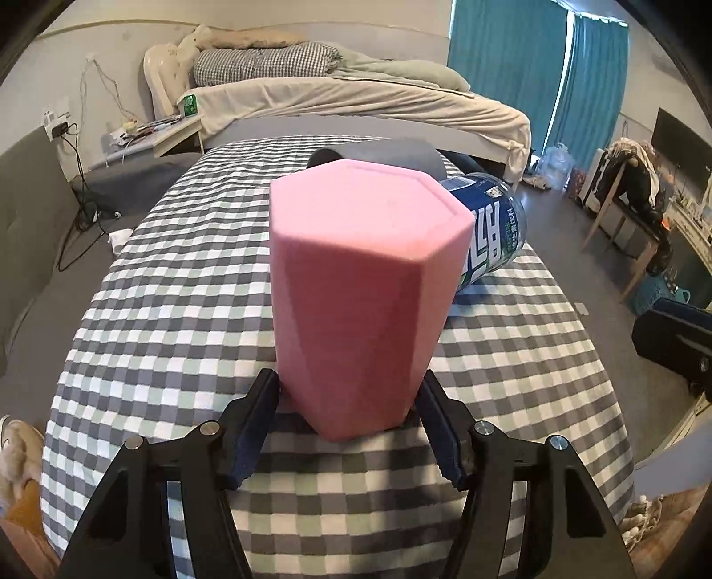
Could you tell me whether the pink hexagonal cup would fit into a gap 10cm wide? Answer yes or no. yes
